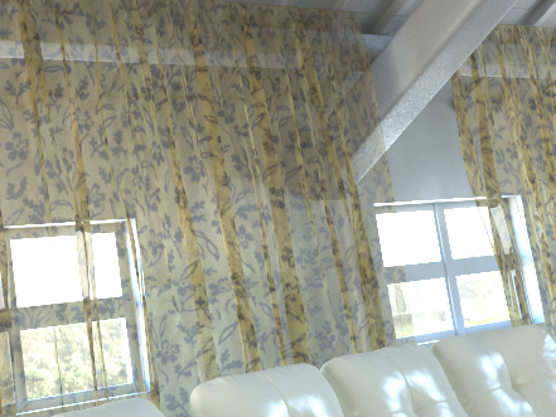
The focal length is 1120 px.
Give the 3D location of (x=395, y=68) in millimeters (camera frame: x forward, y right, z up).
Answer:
(6299, 661, 792)

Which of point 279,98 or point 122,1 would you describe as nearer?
point 122,1

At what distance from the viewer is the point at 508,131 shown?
41.0 ft

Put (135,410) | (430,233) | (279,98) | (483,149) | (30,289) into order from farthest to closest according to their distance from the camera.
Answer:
(483,149)
(279,98)
(30,289)
(430,233)
(135,410)

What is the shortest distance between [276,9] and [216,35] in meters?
0.65

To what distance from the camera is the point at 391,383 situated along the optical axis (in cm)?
332

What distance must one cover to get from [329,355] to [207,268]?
1.46 metres

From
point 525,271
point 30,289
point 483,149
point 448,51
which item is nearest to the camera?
point 448,51

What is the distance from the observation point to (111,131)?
34.5 feet

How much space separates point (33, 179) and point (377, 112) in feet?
11.3

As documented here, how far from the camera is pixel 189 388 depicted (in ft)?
32.4

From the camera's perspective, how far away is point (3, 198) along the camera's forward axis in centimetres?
1004

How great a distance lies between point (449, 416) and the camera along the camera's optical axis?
3369 mm

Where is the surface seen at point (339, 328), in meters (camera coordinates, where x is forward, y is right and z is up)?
(10.95, 0.59, -1.15)

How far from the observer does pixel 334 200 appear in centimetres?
1111

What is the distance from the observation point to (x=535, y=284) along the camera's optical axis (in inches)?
493

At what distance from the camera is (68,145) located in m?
9.78

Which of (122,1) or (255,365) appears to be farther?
(255,365)

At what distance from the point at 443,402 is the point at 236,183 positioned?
743 centimetres

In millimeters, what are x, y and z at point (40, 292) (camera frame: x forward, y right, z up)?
(9825, -2082, -738)

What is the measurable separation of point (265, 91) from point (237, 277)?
3.21 metres

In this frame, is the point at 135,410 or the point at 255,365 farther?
the point at 255,365

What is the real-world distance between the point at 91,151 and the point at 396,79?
4.72 m
